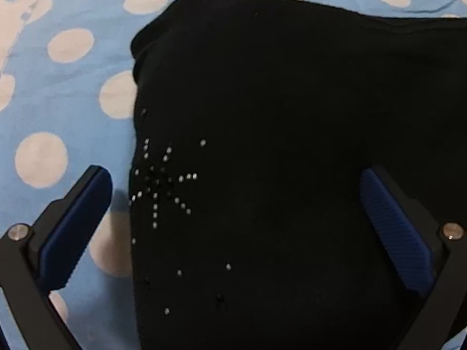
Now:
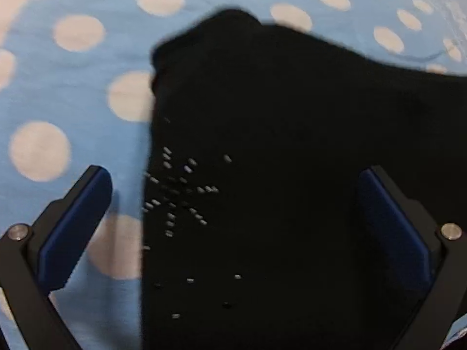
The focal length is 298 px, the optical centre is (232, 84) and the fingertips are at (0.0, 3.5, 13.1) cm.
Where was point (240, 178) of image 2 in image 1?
[224, 159]
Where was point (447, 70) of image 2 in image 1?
[461, 16]
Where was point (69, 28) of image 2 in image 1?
[61, 42]
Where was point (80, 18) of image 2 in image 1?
[71, 31]
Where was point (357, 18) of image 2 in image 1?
out of view
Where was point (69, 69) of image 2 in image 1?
[63, 80]
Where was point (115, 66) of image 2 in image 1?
[105, 69]
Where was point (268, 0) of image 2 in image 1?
out of view
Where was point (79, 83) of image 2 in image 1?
[72, 91]
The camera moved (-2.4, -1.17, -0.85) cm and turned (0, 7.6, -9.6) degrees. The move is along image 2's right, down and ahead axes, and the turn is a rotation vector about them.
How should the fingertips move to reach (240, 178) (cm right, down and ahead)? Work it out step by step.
Match in image 1: (224, 159)
Lens distortion: small
Without the rotation = (224, 159) rotated by (0, -7.6, 9.6) degrees = (172, 154)
Shift in x = 172 - 240 = -68 px
Pixels from centre = 172 - 232 = -60 px
Depth = (focal length * move right - pixels from centre * move ahead) / shift = (298 * (-2.4) - (-60) * (-0.85)) / (-68) = (-715.2 - 51) / (-68) = -766.2 / (-68) = 11.3 cm
Right of the camera = (x - centre x) * depth / focal length = (240 - 232) * 11.3 / 298 = 0.3 cm
Down from the camera = (y - centre y) * depth / focal length = (178 - 84) * 11.3 / 298 = 3.6 cm
Offset = (right, down, depth) - fingertips = (0.3, 3.6, 11.3) - (0.0, 3.5, 13.1) = (0.3, 0.1, -1.8) cm
Between the fingers? yes
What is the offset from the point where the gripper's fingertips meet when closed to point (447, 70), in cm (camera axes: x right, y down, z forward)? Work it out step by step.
Match in image 1: (461, 16)
Lens distortion: too large to triangulate
Depth: about 21.6 cm
Right of the camera: about 19.2 cm
Down from the camera: about -1.3 cm
Offset = (right, down, depth) - fingertips = (19.2, -1.3, 21.6) - (0.0, 3.5, 13.1) = (19.2, -4.8, 8.5) cm
Between the fingers? no
